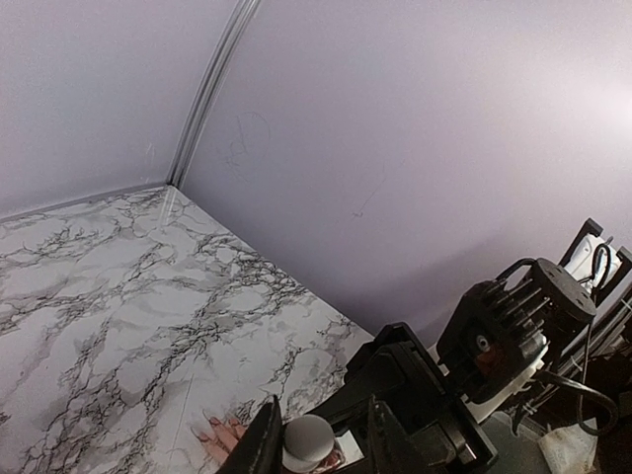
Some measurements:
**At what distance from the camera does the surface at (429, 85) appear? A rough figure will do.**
54cm or so.

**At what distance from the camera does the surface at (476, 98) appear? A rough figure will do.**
52cm or so.

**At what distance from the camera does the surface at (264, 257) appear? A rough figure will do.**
70cm or so.

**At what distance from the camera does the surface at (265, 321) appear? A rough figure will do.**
54cm or so.

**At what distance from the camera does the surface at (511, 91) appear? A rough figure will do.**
49cm or so.

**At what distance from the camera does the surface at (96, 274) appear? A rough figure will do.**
43cm or so.

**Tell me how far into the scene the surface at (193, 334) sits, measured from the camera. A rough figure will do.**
That's 45cm.

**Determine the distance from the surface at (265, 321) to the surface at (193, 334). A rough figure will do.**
Somewhere around 13cm.

